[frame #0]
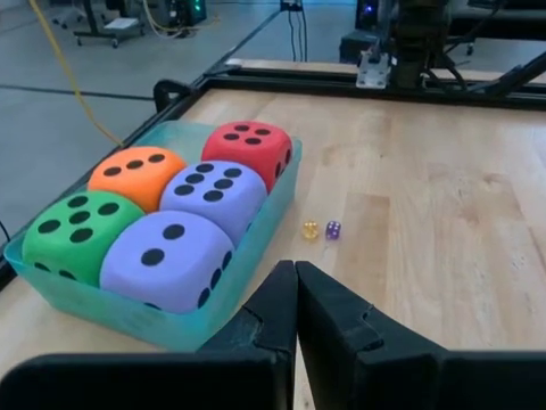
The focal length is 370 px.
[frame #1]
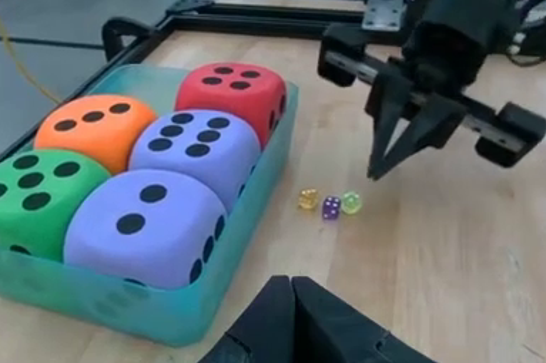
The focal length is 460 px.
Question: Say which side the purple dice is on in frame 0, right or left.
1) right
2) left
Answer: 2

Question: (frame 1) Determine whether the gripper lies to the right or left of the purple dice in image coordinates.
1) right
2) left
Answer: 1

